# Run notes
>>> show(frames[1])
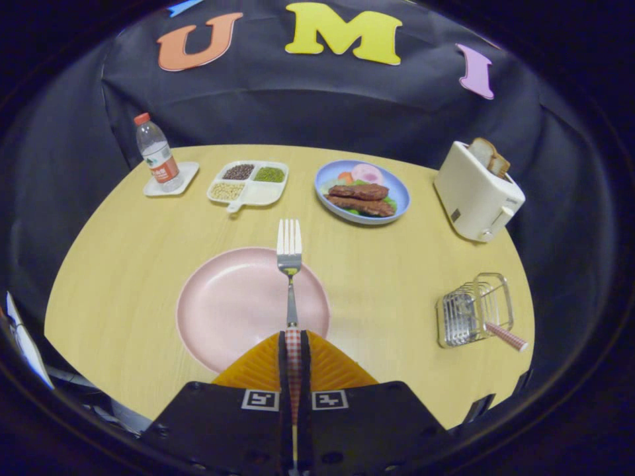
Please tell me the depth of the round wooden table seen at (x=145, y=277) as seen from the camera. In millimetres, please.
~262 millimetres
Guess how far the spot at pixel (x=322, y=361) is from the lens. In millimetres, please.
~97 millimetres
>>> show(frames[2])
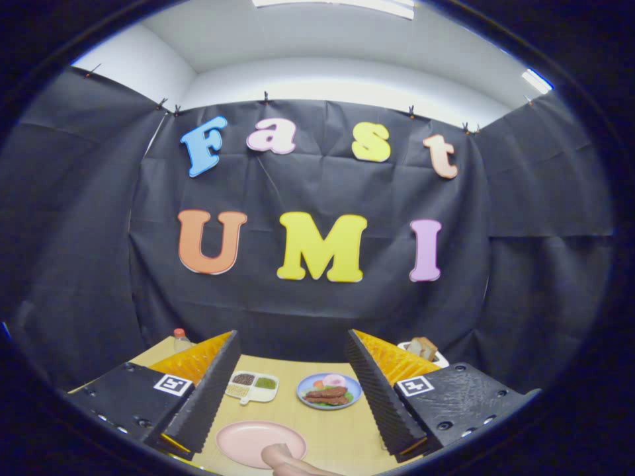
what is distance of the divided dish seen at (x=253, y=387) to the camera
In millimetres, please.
~469 millimetres
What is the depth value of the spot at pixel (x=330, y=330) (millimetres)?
~812 millimetres
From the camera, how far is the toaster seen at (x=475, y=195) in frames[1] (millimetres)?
~322 millimetres
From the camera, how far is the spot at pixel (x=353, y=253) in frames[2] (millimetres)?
~846 millimetres
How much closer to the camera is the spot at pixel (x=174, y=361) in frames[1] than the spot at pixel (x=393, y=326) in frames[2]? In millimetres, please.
633 millimetres
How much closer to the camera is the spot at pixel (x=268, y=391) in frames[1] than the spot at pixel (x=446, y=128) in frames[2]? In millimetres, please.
806 millimetres
